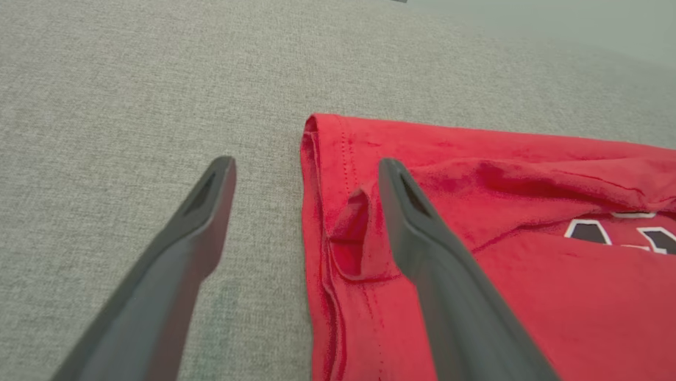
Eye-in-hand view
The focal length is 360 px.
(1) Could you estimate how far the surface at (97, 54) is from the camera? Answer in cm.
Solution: 19.9 cm
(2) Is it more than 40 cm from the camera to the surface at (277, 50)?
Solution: No
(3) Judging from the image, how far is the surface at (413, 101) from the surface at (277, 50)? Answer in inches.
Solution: 4.0 in
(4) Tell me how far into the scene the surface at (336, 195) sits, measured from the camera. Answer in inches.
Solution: 6.3 in
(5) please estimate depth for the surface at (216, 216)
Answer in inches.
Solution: 3.3 in
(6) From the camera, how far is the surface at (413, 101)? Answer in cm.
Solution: 24.6 cm
